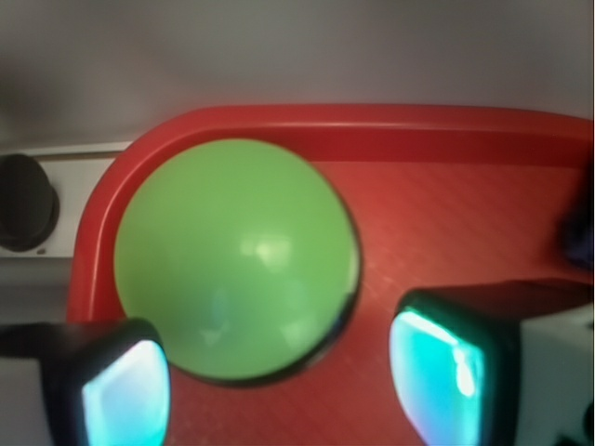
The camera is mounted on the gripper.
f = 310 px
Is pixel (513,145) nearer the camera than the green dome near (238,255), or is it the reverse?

the green dome near (238,255)

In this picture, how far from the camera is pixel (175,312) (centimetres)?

8.3 cm

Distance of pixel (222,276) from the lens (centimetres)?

8.4 cm

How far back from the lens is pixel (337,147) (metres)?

0.125 m

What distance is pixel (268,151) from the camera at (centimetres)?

9.5 cm

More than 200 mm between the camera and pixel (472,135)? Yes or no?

no

